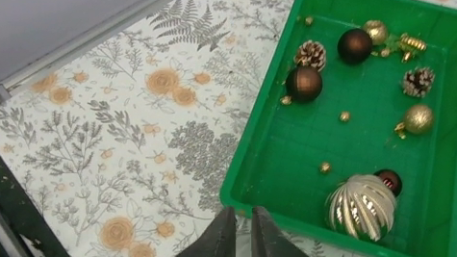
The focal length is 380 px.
Question: Should the robot shift its gripper right or left to make more space between the gripper and the gold ball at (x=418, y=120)?
Answer: Left.

Question: For the gold ball, the stationary target, which direction must the small pinecone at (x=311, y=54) be moved horizontally in the image?
Answer: Right.

Question: In the camera image, which side of the green tray at (x=274, y=174) is the gripper on: left or right?
Answer: Left.

